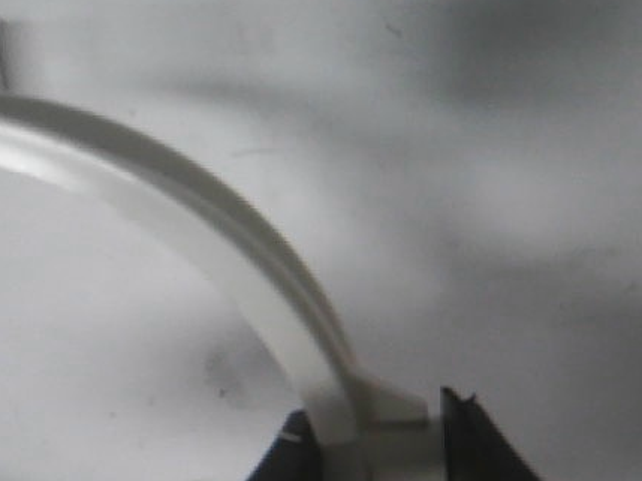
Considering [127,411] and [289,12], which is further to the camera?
[127,411]

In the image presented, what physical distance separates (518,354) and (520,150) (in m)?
0.048

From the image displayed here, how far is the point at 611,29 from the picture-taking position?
15.6 cm

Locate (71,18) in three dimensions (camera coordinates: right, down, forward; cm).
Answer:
(-5.3, -4.7, 16.4)

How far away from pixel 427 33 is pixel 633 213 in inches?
2.41

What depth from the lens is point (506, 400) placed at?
17.4 centimetres

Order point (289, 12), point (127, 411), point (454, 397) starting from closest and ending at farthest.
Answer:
1. point (454, 397)
2. point (289, 12)
3. point (127, 411)

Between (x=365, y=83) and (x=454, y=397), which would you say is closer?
(x=454, y=397)

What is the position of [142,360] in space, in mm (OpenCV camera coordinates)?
(-42, 29, 179)

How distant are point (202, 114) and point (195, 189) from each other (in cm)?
7.3

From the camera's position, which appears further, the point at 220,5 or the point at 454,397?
the point at 220,5

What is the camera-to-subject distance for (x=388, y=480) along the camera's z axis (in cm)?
10.5

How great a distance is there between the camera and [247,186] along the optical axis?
0.169m

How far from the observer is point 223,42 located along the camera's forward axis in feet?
0.536

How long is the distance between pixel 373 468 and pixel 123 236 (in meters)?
0.093

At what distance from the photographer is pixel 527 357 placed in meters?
0.171

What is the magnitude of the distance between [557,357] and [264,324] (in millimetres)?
97

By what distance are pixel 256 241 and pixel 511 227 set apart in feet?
0.278

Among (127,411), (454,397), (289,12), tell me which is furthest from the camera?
(127,411)

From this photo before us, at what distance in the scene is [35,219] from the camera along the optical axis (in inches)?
6.87

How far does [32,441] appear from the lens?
185 millimetres

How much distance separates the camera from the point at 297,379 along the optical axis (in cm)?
10.0

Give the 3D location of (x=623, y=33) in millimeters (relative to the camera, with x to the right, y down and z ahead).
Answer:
(65, -44, 156)
